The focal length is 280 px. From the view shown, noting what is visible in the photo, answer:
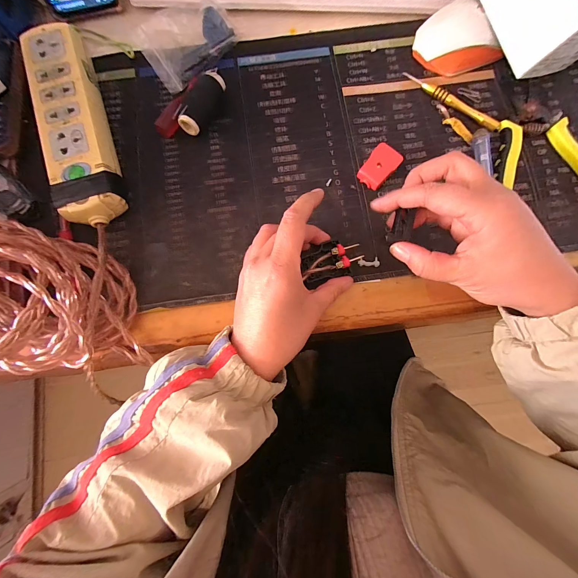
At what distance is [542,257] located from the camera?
0.184m

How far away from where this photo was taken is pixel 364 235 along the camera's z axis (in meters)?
0.279

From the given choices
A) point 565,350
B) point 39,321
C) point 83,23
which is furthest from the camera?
point 83,23

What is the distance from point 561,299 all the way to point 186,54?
1.328 ft

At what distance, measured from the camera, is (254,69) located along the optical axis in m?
0.311

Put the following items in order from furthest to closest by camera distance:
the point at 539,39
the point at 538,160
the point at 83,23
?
the point at 83,23 → the point at 538,160 → the point at 539,39

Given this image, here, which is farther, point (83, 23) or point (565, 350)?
point (83, 23)

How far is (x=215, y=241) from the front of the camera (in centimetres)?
27.8

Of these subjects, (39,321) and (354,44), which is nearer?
(39,321)

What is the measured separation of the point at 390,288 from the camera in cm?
27.2

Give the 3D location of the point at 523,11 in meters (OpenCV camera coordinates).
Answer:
(0.215, -0.254, 0.253)

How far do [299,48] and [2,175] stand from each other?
1.130 feet

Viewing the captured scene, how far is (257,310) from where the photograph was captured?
0.681 feet

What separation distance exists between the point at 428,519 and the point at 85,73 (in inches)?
20.12

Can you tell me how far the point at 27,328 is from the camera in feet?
0.715

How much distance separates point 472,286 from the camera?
0.676 feet

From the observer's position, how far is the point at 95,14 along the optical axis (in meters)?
0.323

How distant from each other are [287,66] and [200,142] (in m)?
0.135

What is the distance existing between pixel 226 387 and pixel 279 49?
36.6cm

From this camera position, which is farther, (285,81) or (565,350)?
(285,81)

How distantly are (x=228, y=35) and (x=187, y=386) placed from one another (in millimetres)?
365

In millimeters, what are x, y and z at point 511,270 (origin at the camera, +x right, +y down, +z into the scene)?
(150, -12, 185)

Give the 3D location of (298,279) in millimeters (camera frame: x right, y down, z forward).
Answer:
(7, -8, 210)
